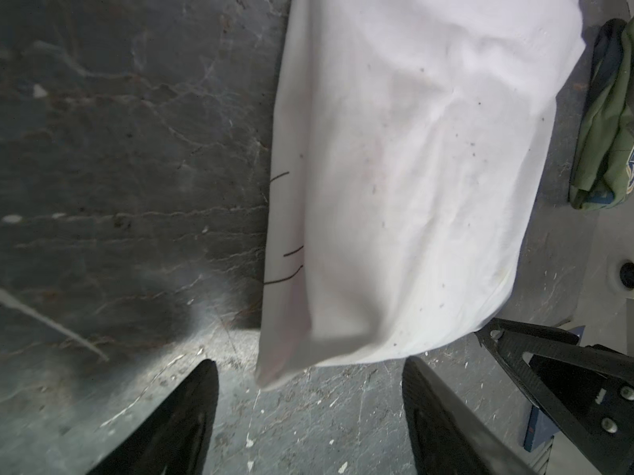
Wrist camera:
How far are pixel (607, 276) and pixel (241, 143) from each other? Answer in cm. Number only. 68.3
How far are pixel (117, 192) and pixel (115, 189) from each other? Answer in cm. Number only. 0.1
How far are pixel (63, 426) and pixel (447, 227) from each other? Answer in cm. Number only. 16.5
Between pixel (241, 143) and pixel (447, 227), which is at greater depth? pixel (447, 227)
